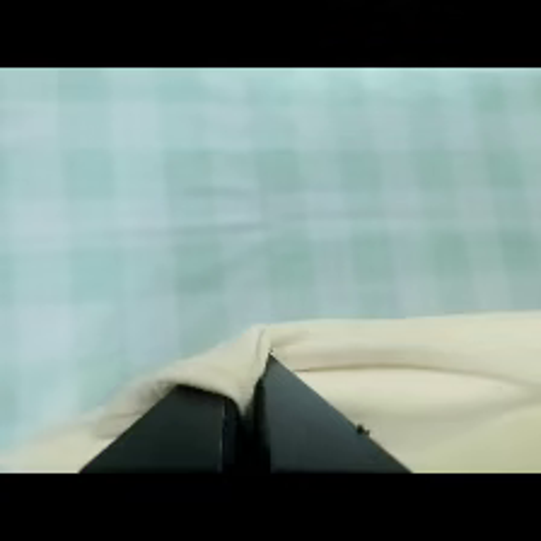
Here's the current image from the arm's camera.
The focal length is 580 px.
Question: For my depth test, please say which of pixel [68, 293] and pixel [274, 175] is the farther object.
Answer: pixel [274, 175]

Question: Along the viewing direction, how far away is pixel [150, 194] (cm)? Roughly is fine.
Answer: 46 cm

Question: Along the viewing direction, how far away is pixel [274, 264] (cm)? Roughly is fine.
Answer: 48 cm

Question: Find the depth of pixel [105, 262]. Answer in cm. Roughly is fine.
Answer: 44 cm

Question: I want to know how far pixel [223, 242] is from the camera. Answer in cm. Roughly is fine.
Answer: 47 cm

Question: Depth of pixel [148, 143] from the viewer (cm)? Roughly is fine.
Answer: 47 cm

